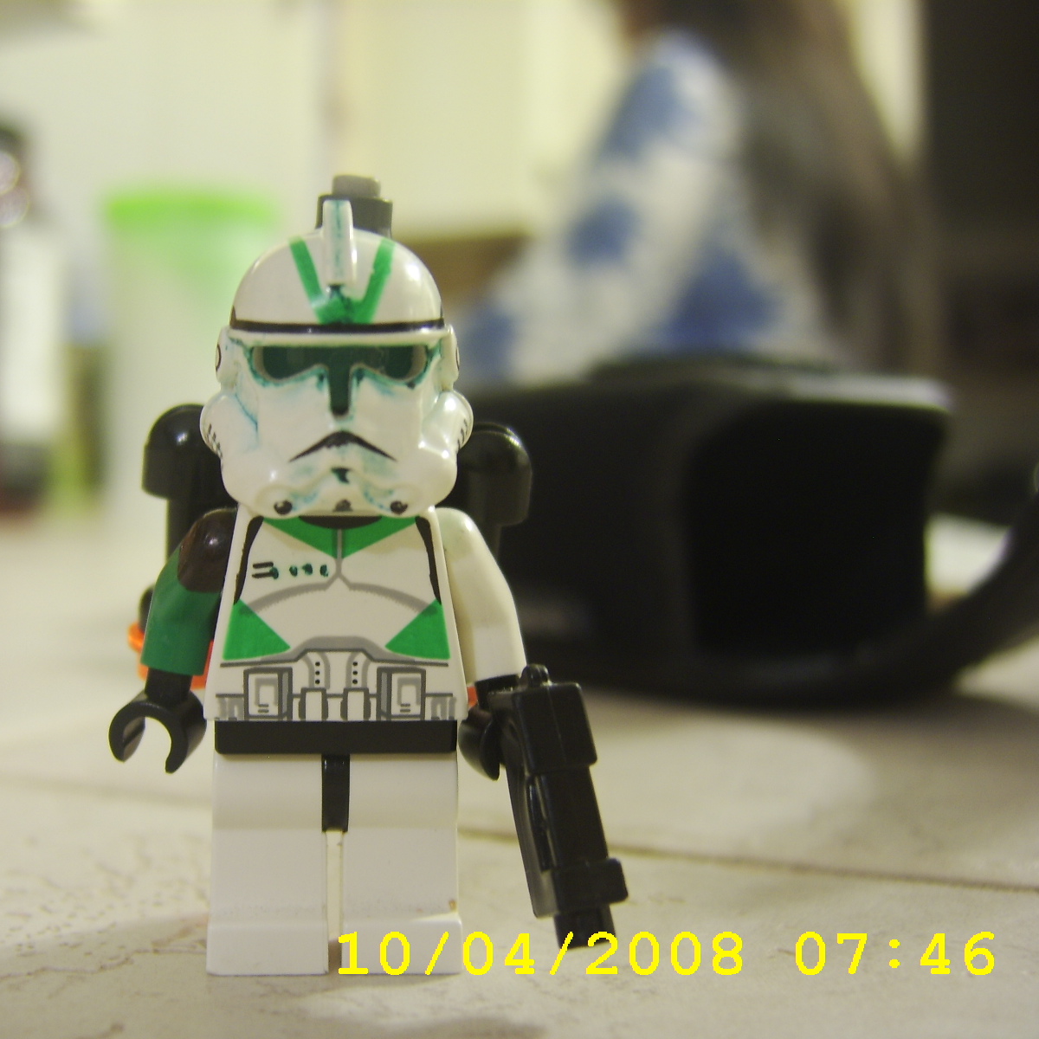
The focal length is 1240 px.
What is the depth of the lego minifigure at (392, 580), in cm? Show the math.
Edges: (265, 253), (450, 971)
Actual size ≈ 4.8 cm
Apparent size = sqrt((450 - 265)^2 + (971 - 253)^2) = 741 px
Distance from the camera = focal length * actual size / apparent size = 1240 * 4.8 / 741 = 8.0 cm
